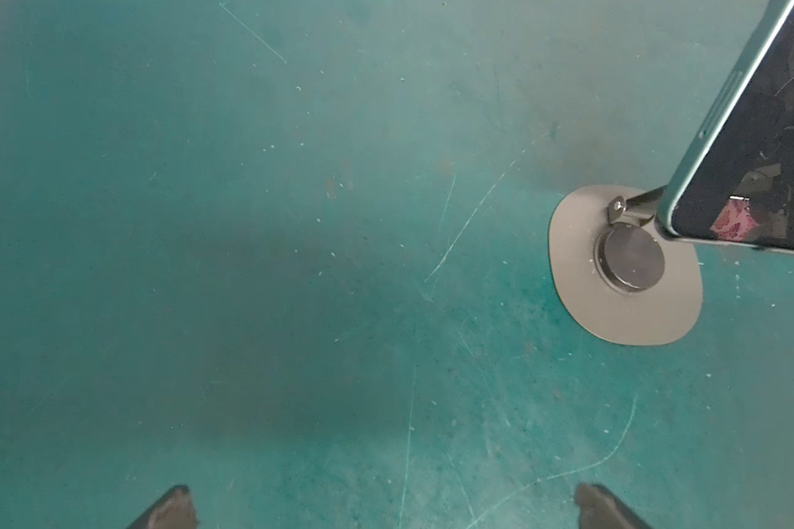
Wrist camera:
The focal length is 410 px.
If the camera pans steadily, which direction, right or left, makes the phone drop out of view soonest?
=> left
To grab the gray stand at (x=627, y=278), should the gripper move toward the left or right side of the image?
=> right
